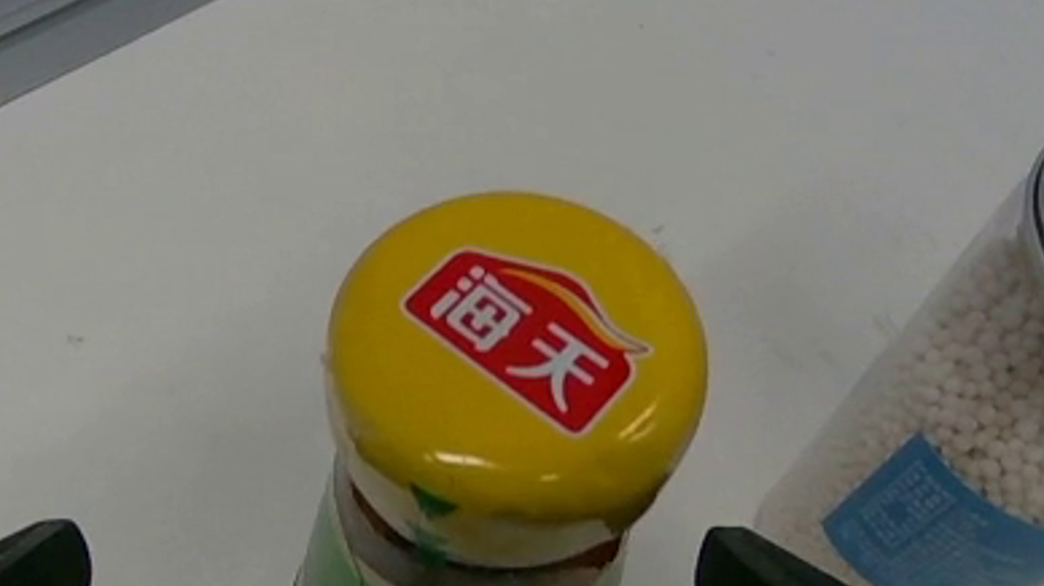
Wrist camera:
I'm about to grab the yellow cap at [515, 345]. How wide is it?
approximately 3.1 centimeters

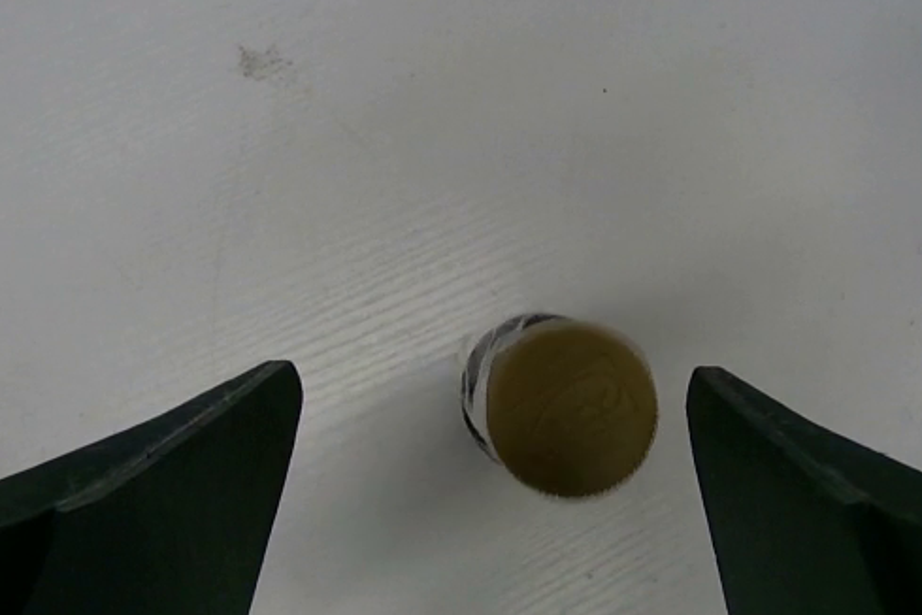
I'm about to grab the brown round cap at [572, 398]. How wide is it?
approximately 2.7 centimeters

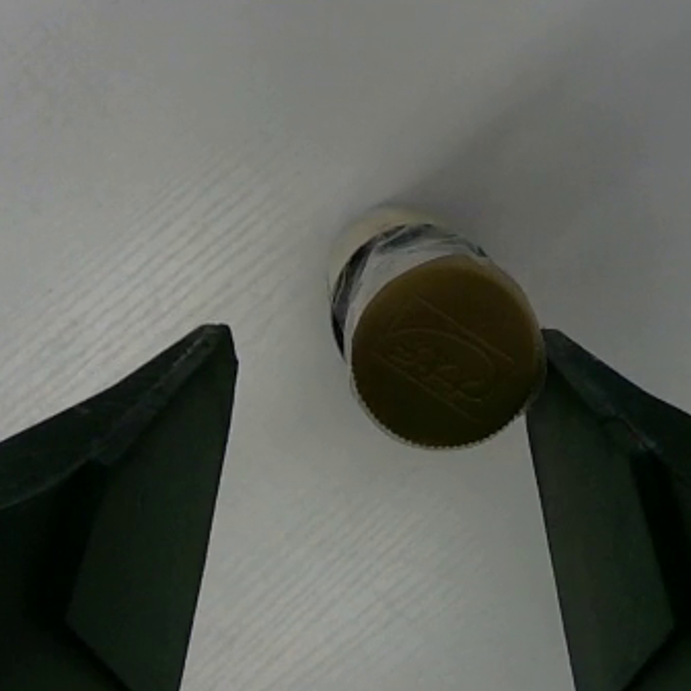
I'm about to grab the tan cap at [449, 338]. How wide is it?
approximately 2.7 centimeters

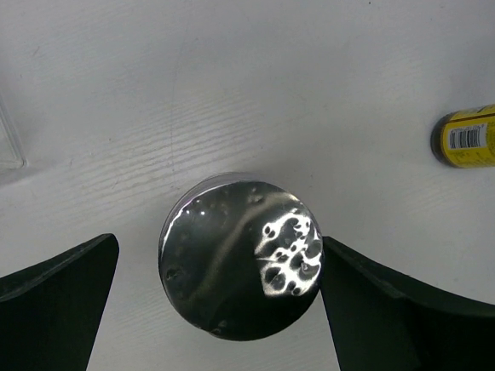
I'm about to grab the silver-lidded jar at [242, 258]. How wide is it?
approximately 5.8 centimeters

